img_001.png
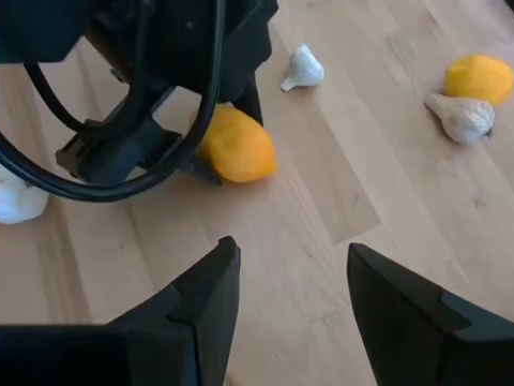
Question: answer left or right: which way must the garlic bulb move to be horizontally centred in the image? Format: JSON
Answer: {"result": "left"}

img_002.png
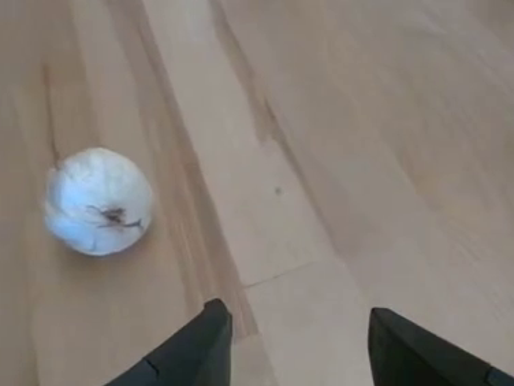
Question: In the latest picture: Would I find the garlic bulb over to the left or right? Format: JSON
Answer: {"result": "left"}

